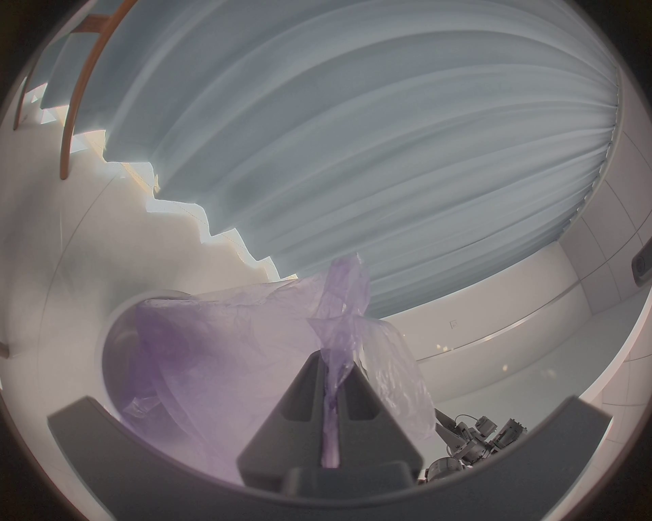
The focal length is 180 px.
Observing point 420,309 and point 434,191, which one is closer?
point 434,191

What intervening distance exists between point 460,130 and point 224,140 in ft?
2.189

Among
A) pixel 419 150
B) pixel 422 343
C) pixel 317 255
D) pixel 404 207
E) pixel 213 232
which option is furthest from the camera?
pixel 422 343

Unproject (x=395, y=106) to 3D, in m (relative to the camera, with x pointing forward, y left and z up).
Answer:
(0.333, -0.173, 0.386)

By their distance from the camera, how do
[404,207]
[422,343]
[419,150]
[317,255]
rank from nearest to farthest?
[419,150] < [404,207] < [317,255] < [422,343]

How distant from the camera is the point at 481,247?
89.1 centimetres

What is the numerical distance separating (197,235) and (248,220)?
20.2cm

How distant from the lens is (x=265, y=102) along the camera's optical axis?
27.3cm

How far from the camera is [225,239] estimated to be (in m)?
0.643

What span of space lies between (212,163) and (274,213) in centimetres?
27.5

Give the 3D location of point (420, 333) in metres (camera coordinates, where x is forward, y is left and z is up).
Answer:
(1.689, -1.031, -0.785)

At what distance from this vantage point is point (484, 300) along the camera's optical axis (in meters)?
1.455

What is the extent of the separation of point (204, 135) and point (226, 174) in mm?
169

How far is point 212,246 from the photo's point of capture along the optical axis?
0.572 m

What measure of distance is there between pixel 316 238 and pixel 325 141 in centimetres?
41.1

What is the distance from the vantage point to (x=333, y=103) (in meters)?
0.345

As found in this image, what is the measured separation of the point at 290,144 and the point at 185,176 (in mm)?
296

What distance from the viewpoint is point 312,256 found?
30.85 inches

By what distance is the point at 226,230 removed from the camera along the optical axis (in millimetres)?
571

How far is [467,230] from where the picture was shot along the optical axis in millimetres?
775

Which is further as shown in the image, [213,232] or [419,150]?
[213,232]

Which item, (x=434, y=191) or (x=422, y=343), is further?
(x=422, y=343)

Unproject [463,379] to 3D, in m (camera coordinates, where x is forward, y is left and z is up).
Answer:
(1.254, -1.370, -1.181)
